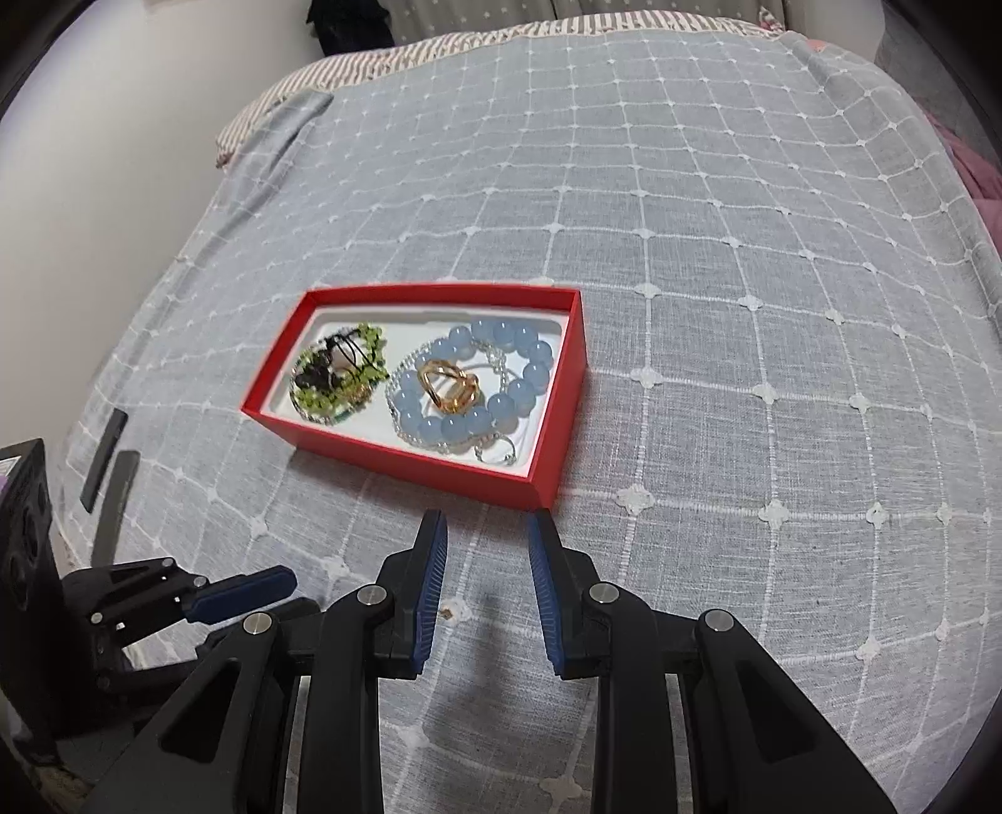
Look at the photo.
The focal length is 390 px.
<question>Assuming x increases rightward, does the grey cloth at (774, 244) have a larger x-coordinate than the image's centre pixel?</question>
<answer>yes</answer>
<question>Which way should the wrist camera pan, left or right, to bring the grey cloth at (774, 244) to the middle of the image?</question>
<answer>right</answer>
